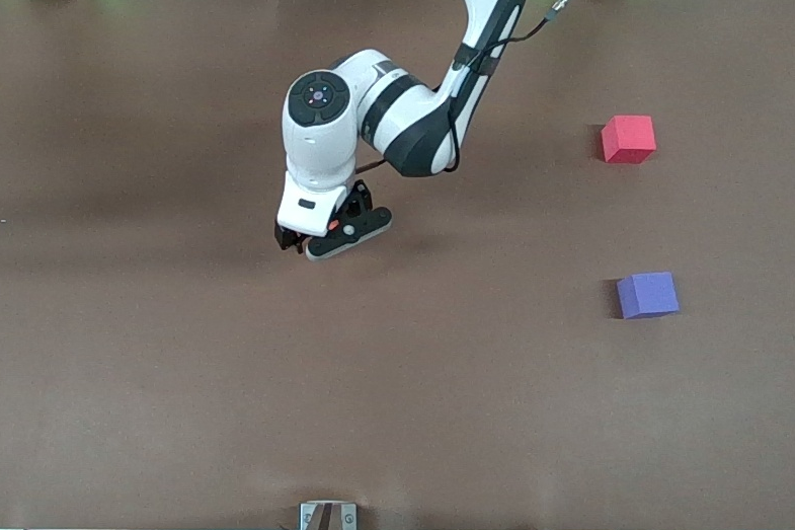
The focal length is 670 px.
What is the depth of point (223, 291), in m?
1.085
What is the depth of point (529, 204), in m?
1.127
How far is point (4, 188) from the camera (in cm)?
115.6
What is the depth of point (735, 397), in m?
1.012
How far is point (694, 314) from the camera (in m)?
1.055
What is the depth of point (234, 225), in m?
1.124
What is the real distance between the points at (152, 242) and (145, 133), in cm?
20.9
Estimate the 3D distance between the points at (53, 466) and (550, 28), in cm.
112.4
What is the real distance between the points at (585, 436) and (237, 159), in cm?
70.8
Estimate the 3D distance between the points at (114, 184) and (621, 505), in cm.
93.5
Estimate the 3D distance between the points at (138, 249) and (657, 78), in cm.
96.6
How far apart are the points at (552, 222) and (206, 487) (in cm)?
68.9
